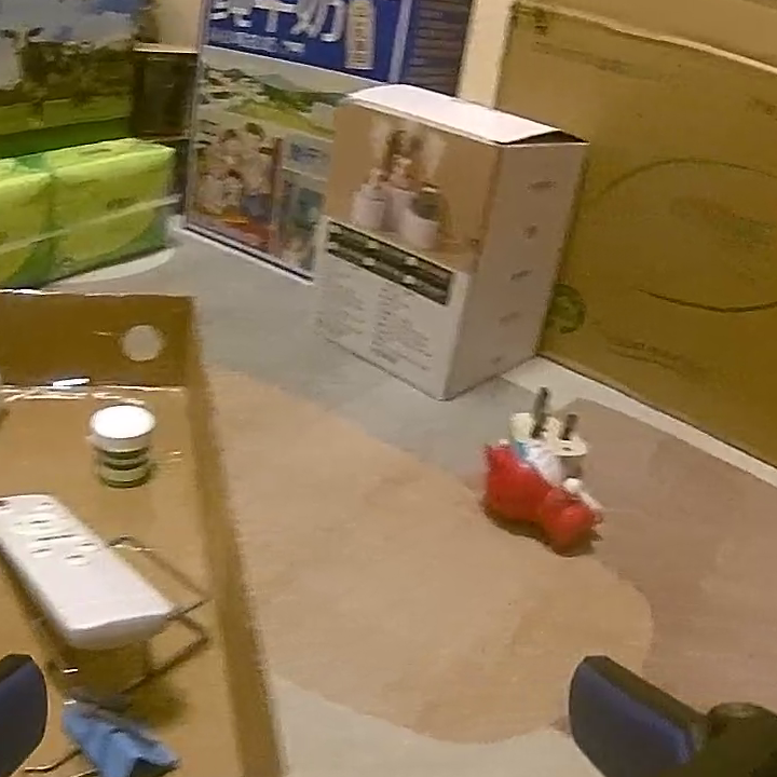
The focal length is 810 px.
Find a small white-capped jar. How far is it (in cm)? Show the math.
Location: (122, 448)
Edges: (122, 403), (122, 488)
Span in pixels = 488 − 403 = 85 px
Real span ≈ 4.5 cm
Depth = focal length × real span / span in pixels = 810 × 4.5 / 85 = 42.9 cm
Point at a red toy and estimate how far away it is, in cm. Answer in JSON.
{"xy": [540, 491], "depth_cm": 41.6}
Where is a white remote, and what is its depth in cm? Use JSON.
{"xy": [76, 569], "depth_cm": 29.3}
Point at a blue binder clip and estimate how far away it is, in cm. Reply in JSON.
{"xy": [117, 750], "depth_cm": 26.9}
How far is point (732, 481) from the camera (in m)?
0.507
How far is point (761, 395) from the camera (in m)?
0.520
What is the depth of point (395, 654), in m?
0.348
